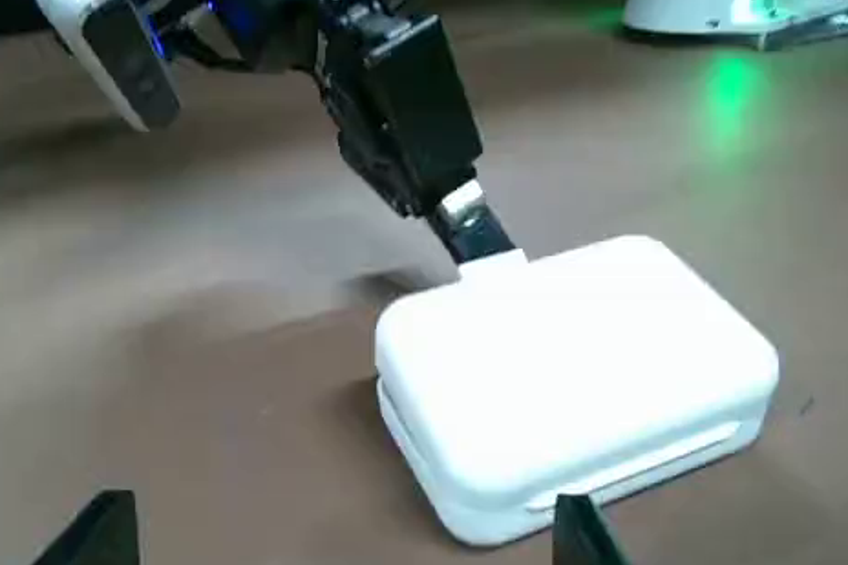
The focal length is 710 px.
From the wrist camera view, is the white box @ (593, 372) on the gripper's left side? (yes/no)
No.
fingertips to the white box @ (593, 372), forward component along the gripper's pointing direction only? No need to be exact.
The white box @ (593, 372) is 5cm ahead.
